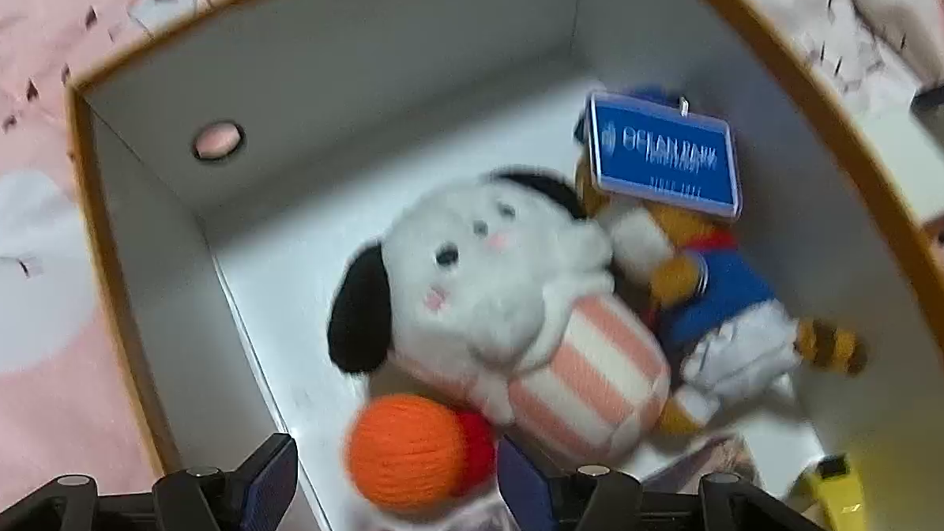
need width of the black ear located at (362, 303)
In metres, please.
Answer: 0.020 metres
